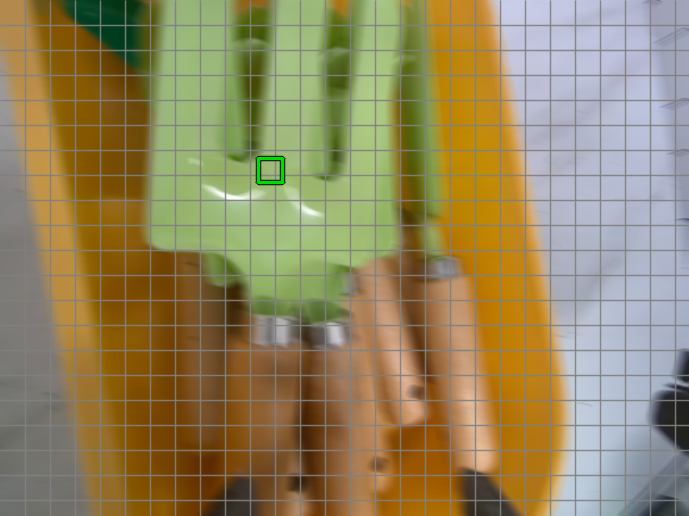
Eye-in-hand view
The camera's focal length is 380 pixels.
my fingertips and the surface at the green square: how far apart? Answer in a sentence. The surface at the green square is located 0.082 m from the end effector's fingertips.
